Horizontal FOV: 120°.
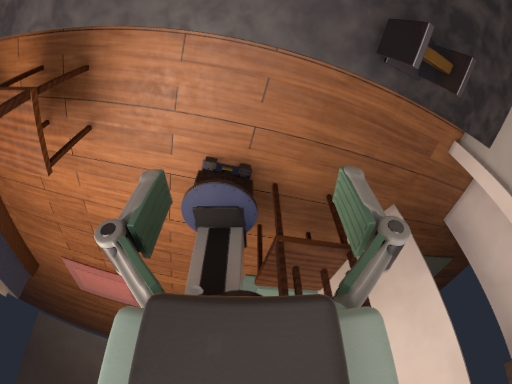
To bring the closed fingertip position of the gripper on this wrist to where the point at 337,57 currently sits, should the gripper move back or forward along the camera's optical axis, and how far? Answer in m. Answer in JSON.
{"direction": "forward", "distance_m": 0.155}

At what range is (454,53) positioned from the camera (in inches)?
7.97

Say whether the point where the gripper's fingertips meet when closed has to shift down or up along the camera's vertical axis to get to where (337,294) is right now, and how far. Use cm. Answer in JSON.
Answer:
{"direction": "down", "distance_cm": 4.1}

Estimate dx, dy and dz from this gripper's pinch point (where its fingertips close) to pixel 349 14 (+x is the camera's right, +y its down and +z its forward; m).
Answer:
(0.128, -0.233, 0.114)

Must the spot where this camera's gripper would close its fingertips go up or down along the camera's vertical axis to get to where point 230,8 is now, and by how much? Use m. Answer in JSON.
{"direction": "up", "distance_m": 0.231}

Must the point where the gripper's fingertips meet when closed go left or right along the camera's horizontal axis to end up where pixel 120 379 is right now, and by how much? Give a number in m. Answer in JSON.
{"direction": "left", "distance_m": 0.028}

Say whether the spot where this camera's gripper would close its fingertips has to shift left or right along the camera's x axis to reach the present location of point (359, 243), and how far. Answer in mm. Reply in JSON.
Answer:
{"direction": "right", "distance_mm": 50}

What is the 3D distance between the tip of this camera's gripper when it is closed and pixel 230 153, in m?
1.274

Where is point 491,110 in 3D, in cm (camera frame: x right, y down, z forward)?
(47.6, -16.5, 31.0)

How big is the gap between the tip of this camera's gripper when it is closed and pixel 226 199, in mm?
1159

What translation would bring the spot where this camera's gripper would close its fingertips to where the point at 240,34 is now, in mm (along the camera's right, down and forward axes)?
(-18, -202, 138)

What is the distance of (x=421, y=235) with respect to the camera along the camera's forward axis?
189.2cm

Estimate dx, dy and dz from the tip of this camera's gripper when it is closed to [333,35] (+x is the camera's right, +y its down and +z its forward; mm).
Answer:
(107, -206, 135)

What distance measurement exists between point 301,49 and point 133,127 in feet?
4.111

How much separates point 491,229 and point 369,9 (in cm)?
198.3

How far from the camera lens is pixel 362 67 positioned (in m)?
0.297

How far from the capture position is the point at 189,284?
109.4cm

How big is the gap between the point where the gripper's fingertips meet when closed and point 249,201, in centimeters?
115.9

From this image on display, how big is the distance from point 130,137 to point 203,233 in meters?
0.719

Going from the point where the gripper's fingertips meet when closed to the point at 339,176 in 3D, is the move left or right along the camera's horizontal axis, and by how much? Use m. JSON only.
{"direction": "right", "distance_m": 0.048}
